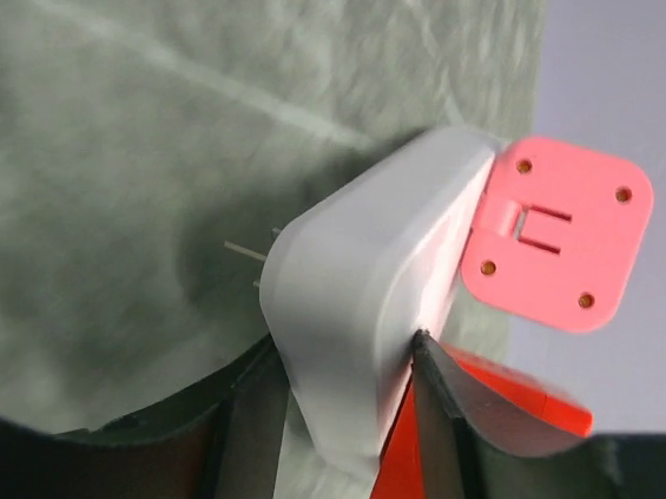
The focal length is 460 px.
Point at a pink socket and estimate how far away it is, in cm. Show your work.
Position in the image: (558, 241)
Opposite edges: (527, 319), (585, 149)
Size in pixels = sqrt((585 - 527)**2 + (319 - 149)**2) = 180 px
Actual size ~ 6.9 cm
Distance = focal length * actual size / size in pixels = 460 * 6.9 / 180 = 17.6 cm
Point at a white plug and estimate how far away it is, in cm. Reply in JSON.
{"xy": [361, 295], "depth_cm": 11.1}
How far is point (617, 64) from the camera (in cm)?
24.7
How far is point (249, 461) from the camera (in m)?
0.097
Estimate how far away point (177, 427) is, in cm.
7.2
